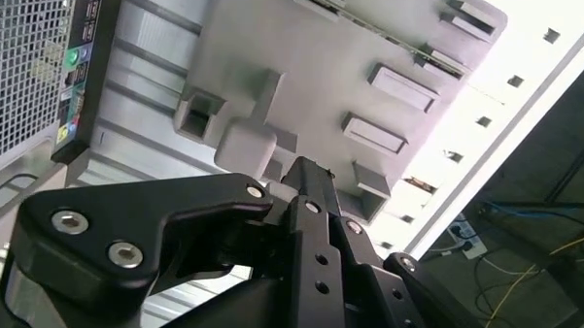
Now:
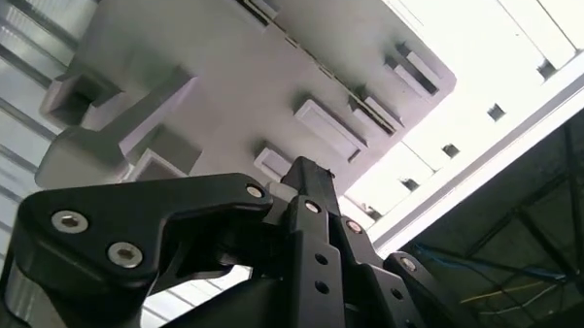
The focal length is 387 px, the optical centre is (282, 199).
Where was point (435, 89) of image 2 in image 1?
[491, 28]
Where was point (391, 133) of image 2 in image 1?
[459, 77]
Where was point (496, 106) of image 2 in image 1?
[550, 30]
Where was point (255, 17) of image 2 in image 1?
[327, 10]
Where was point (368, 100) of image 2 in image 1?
[434, 53]
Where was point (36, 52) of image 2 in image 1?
[156, 89]
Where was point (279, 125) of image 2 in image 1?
[359, 96]
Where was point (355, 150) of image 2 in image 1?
[429, 101]
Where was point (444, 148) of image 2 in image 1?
[509, 81]
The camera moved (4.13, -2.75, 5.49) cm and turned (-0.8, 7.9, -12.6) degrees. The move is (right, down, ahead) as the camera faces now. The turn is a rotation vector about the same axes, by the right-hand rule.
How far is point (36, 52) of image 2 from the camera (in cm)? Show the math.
Same point in image 1: (156, 89)
Lens distortion: small
With the camera's turn undone = (156, 89) rotated by (0.8, -7.9, 12.6) degrees = (124, 45)
Parallax in x = 124 − 36 = 88 px
Pixels from centre = 124 − 282 = -158 px
Depth = (focal length × move right − pixels from centre × move ahead) ÷ parallax = (387 × 4.13 − (-158) × 5.49) ÷ 88 = (1598.31 − (-867.42)) ÷ 88 = 2465.73 ÷ 88 = 28.0 cm
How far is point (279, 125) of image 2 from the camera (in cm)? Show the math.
Same point in image 1: (359, 96)
Lens distortion: small
With the camera's turn undone = (359, 96) rotated by (0.8, -7.9, 12.6) degrees = (326, 106)
Parallax in x = 326 − 279 = 47 px
Pixels from centre = 326 − 282 = 44 px
Depth = (focal length × move right − pixels from centre × move ahead) ÷ parallax = (387 × 4.13 − 44 × 5.49) ÷ 47 = (1598.31 − 241.56) ÷ 47 = 1356.75 ÷ 47 = 28.9 cm
